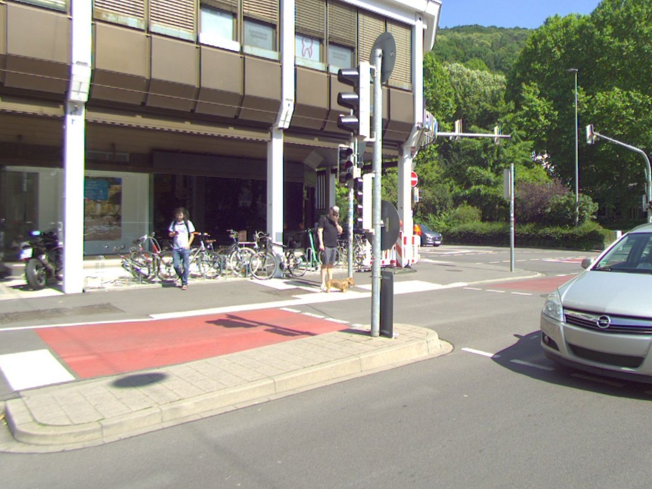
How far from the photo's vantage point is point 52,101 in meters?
11.1

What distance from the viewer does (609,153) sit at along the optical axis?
229ft

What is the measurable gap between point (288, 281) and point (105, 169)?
542cm

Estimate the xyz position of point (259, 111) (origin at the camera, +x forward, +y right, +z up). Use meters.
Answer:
(13.01, -1.60, 3.13)

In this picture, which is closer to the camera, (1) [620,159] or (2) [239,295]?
(2) [239,295]

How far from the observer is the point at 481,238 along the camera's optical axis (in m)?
36.5

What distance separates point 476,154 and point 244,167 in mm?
34601

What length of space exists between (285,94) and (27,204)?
8.49 meters

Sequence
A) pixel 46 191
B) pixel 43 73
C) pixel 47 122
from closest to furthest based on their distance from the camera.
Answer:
pixel 43 73 → pixel 47 122 → pixel 46 191

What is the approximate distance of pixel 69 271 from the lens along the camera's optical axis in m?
11.1

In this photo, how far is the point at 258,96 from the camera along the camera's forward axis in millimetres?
12749

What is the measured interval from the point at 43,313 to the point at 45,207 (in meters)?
6.58

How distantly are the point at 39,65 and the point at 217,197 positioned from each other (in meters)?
15.6

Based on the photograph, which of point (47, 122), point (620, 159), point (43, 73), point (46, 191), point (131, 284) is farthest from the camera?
point (620, 159)

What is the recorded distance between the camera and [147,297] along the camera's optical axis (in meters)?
10.6

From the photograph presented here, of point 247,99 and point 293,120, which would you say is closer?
point 247,99

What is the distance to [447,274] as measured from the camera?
14871mm

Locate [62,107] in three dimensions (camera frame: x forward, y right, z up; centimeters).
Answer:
(1088, -520, 262)

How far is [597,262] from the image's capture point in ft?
19.2

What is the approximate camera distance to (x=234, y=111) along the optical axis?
12714mm

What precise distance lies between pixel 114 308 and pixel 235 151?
24.6 feet

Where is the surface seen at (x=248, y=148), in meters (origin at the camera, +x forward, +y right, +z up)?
(16.10, -2.30, 2.79)

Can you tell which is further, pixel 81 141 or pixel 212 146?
pixel 212 146
